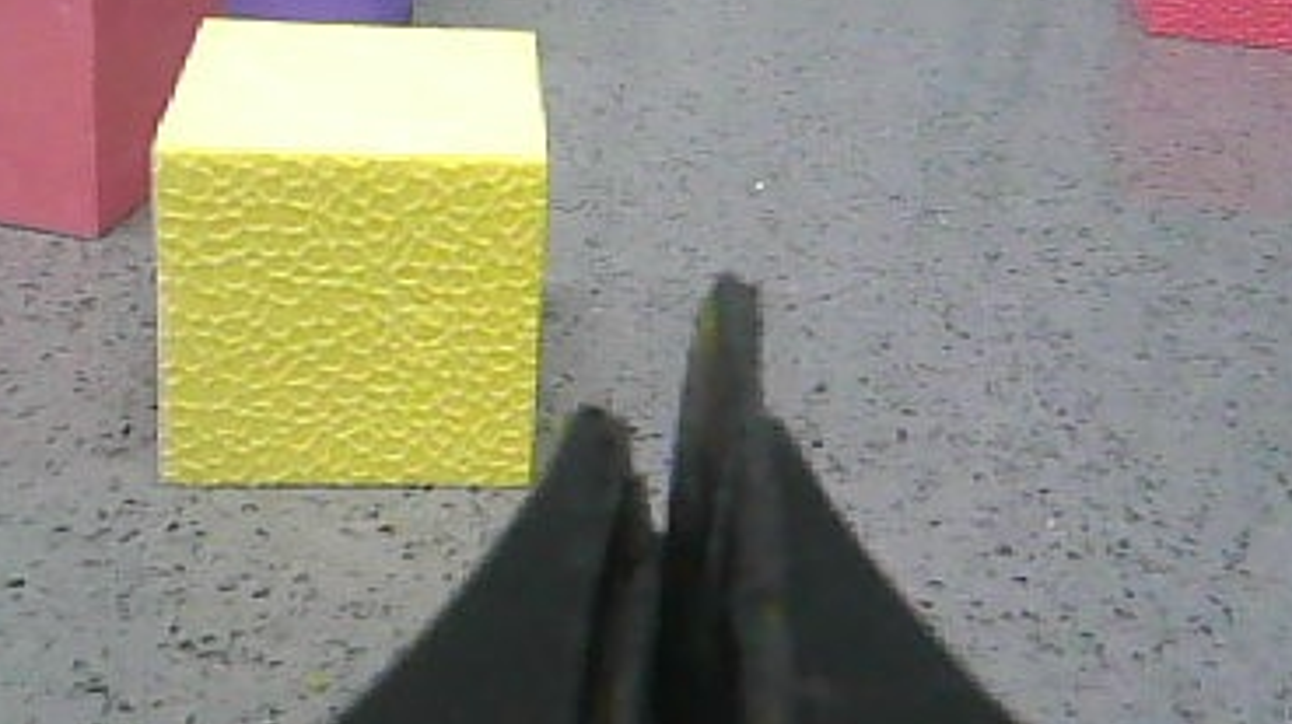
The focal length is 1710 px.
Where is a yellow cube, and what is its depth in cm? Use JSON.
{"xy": [351, 173], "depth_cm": 26.3}
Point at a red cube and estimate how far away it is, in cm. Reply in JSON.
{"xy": [15, 5], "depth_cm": 34.1}
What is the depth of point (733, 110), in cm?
46.5
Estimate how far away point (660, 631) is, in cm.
10.9
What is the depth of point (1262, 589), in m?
0.280
